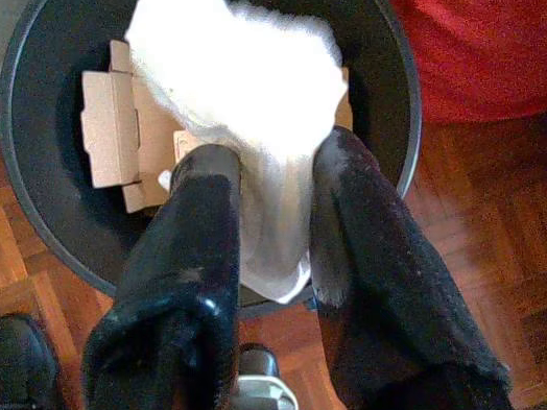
The white tissue located at 241,79 is how far from the camera, in cm?
8.3
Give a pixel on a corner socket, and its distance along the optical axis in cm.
no corner socket in view
Measure how far the spot at 162,184 and the spot at 438,134 are from each other. Answer in cm.
42.4
